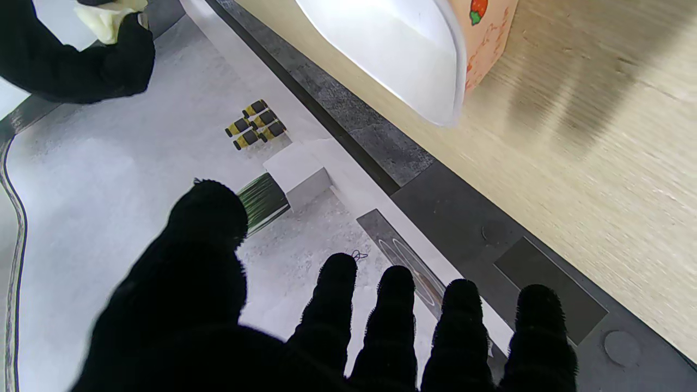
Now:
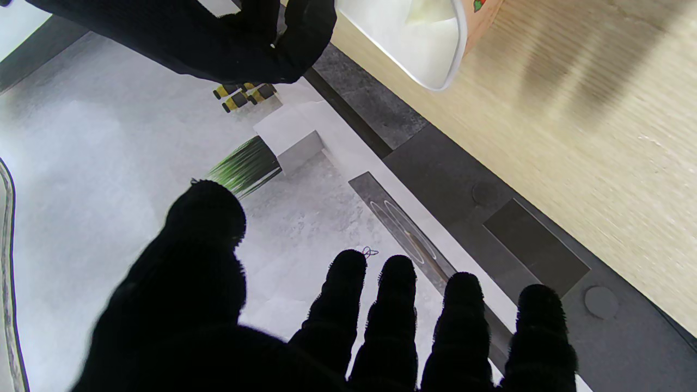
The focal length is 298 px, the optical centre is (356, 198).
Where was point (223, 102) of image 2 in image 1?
[234, 140]
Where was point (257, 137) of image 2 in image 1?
[266, 174]
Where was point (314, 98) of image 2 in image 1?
[323, 136]
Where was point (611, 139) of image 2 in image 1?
[623, 189]
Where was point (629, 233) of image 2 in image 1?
[647, 279]
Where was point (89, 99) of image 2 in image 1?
[105, 136]
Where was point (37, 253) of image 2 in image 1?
[44, 289]
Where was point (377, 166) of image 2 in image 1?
[385, 204]
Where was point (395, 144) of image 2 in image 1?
[402, 180]
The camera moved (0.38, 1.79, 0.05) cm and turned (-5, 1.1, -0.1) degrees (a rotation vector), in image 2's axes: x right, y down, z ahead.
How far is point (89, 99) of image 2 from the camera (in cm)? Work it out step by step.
Match in image 1: (105, 136)
Lens distortion: small
Corrected for the turn = (105, 136) rotated by (5, -1.1, 0.1) degrees = (89, 107)
Shift in y = 107 - 99 = 8 px, too small to triangulate
Depth ≈ 63.2 cm
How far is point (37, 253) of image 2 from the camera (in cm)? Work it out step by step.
Match in image 1: (44, 289)
Lens distortion: too large to triangulate
Depth ≈ 52.7 cm
